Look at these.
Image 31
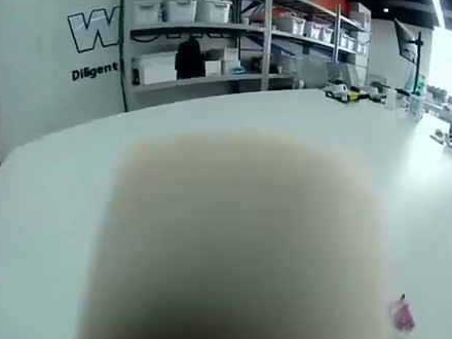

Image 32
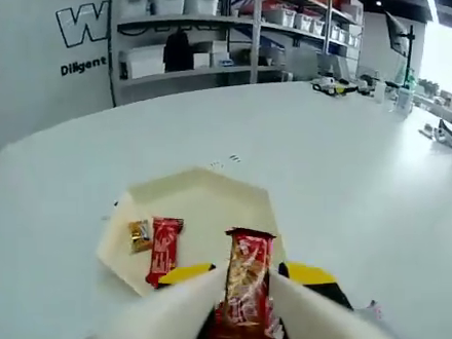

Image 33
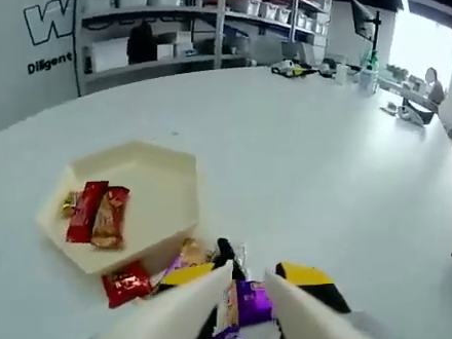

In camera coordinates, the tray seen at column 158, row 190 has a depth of 25.7 cm.
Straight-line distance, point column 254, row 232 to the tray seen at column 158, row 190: 12.5 cm.
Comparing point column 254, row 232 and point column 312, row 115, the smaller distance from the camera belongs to point column 254, row 232.
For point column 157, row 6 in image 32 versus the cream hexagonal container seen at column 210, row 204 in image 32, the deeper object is point column 157, row 6 in image 32.
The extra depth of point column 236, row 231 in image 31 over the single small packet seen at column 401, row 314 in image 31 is 13.6 cm.
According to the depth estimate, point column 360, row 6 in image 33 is 118.4 cm from the camera.
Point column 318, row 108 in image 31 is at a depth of 77.7 cm.
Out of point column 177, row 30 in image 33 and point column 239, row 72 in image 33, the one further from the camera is point column 177, row 30 in image 33.
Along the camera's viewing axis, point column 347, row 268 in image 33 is 17.3 cm out.
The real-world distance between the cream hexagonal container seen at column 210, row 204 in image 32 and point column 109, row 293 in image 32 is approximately 17.2 cm.
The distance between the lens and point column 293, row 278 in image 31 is 19.1 cm.
